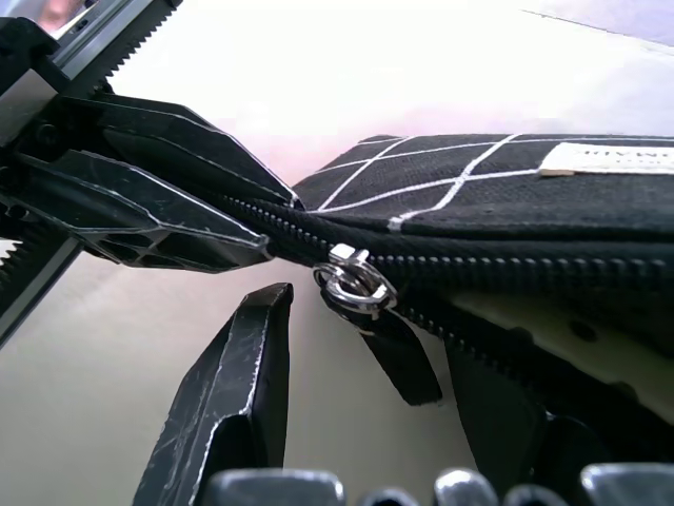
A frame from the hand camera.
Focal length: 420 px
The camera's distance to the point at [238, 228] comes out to 7.7 cm.
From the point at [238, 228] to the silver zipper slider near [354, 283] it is 2.4 cm.
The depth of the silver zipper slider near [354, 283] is 7.2 cm.
